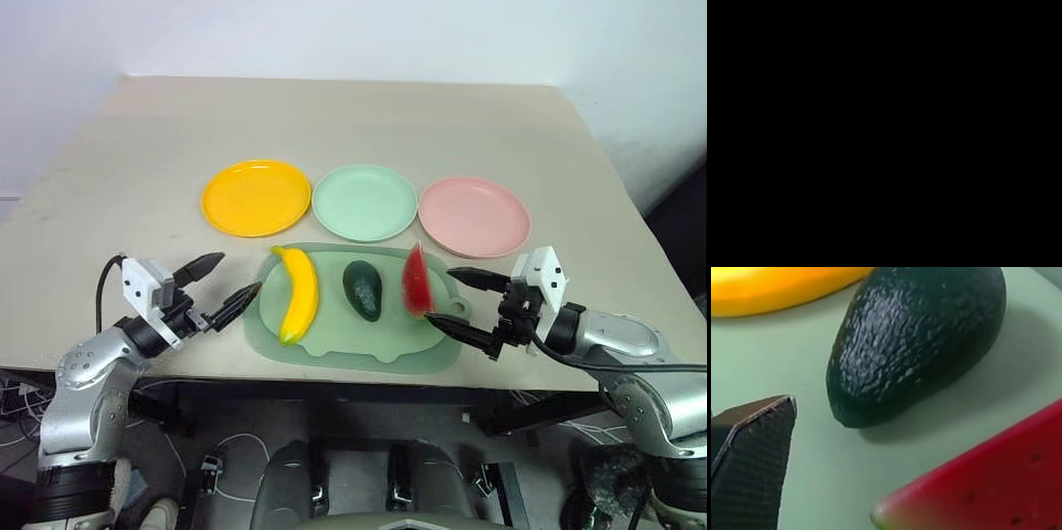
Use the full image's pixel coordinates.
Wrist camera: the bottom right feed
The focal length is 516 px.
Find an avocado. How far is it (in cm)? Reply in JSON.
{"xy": [916, 325], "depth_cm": 19.0}
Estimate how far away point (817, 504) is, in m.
0.189
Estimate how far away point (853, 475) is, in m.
0.196
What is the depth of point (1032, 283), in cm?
26.8
